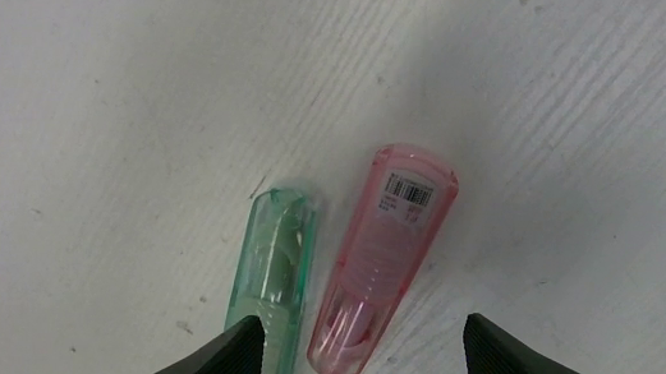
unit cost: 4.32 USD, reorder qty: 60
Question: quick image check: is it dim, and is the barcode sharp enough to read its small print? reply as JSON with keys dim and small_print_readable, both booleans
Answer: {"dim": true, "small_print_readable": false}

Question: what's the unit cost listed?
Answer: The unit cost is 4.32 USD.

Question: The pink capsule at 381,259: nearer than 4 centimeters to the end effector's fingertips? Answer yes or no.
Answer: yes

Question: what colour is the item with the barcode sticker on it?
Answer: The item with the barcode sticker is translucent pink.

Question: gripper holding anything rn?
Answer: No, the fingers are apart with nothing gripped between them.

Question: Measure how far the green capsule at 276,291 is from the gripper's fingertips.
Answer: 3.3 centimeters

